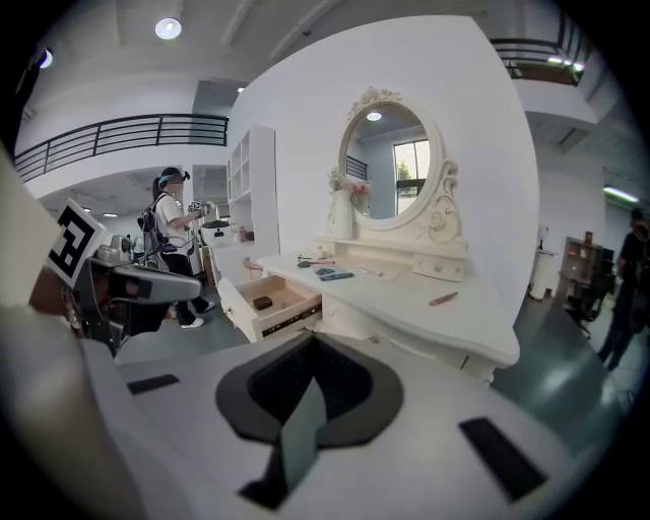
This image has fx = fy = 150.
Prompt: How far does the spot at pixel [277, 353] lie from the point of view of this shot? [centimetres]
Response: 7.4 cm.

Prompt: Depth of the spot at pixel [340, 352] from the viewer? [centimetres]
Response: 7.7 cm.

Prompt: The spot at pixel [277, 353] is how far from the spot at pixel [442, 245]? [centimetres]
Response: 66.0 cm.

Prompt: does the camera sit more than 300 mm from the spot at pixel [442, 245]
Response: Yes.

